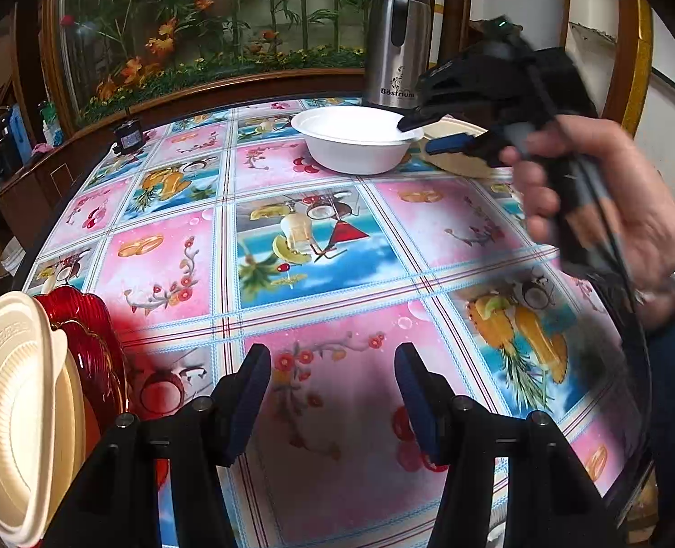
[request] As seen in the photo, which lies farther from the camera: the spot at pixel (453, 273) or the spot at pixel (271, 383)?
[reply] The spot at pixel (453, 273).
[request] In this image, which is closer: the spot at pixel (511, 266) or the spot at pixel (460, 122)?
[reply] The spot at pixel (511, 266).
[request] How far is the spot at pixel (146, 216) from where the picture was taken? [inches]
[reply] 9.8 inches.
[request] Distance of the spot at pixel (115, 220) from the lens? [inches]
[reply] 9.7 inches.
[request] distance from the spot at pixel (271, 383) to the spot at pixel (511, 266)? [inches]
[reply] 8.7 inches.
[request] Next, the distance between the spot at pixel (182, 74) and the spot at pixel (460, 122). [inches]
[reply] 47.5 inches.
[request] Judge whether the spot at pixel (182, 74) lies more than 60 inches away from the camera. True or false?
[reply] False.
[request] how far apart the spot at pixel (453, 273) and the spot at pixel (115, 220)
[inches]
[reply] 14.2 inches.
